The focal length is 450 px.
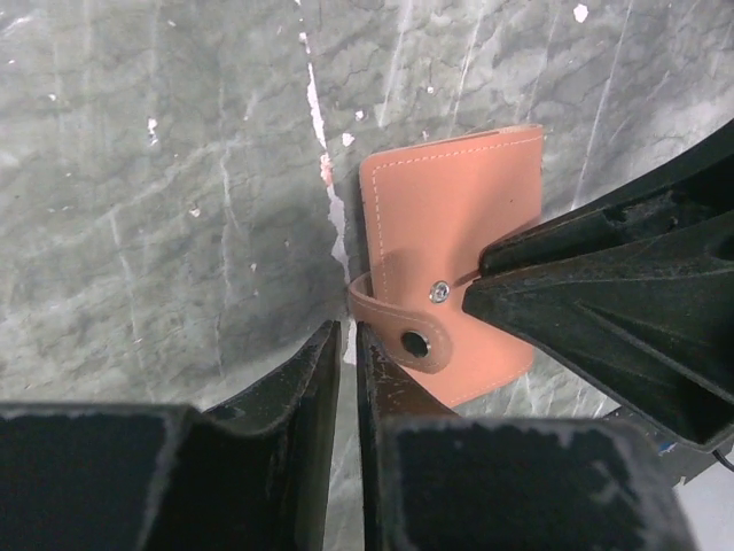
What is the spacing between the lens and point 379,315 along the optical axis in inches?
5.87

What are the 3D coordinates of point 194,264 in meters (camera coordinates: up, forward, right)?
(0.004, 0.139, -0.053)

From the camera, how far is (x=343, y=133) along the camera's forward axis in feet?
0.484

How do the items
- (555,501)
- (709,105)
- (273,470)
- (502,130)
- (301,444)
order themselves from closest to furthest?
1. (555,501)
2. (273,470)
3. (301,444)
4. (502,130)
5. (709,105)

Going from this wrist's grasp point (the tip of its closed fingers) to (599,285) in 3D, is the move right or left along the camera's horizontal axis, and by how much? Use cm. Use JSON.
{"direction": "right", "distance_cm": 6.2}

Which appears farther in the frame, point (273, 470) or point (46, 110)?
point (46, 110)

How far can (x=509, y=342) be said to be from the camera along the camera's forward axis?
186 millimetres

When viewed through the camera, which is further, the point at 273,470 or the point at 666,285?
the point at 666,285

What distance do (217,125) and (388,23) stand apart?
0.210ft

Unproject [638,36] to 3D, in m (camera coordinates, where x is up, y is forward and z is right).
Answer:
(0.105, 0.193, 0.118)

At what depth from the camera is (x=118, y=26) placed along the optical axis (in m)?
0.113

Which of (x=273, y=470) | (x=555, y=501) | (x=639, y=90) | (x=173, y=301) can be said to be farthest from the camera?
(x=639, y=90)

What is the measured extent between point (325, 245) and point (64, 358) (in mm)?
86

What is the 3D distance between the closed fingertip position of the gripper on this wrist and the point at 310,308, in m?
0.026

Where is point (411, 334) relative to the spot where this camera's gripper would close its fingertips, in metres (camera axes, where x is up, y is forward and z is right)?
(0.000, 0.000, 0.014)

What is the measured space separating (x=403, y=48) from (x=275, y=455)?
0.134 meters

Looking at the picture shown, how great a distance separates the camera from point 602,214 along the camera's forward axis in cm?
13.7

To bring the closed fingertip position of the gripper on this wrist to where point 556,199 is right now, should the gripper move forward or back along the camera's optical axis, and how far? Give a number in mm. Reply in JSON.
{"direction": "forward", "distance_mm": 52}

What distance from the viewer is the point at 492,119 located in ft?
0.564

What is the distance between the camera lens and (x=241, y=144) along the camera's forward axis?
0.134 meters

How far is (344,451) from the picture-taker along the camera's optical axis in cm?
19.1

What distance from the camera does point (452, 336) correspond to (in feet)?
0.563

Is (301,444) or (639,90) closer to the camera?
(301,444)

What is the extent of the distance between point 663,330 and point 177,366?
0.479 ft

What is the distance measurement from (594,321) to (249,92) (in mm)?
121

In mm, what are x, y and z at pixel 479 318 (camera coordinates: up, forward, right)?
(-14, 159, 40)

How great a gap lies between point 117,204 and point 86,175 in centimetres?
1.0
